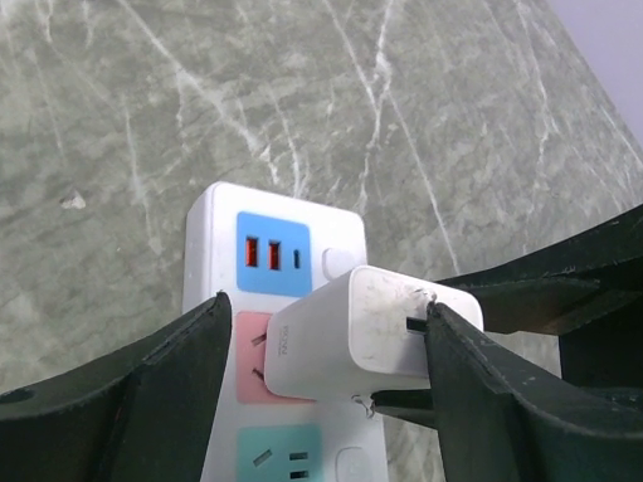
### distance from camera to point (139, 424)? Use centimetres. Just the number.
8.7

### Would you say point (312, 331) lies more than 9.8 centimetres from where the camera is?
yes

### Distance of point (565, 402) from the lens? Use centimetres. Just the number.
7.4

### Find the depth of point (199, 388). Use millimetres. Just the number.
121

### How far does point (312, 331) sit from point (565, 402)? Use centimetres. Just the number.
8.7

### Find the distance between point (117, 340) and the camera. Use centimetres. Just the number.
19.0

